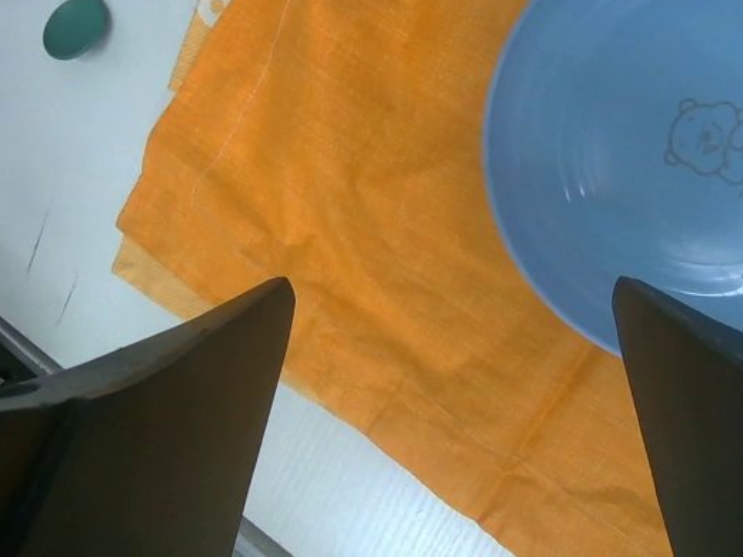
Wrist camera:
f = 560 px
Nudging the teal spoon seen at (x=75, y=27) sideways with fingers on its right side in the camera's view: toward the gripper or away from the gripper?

Away from the gripper.

I want to add a text label beside the teal spoon seen at (x=75, y=27) on its side facing the gripper. Should it go to the right or left of the teal spoon seen at (x=75, y=27)?

Right.

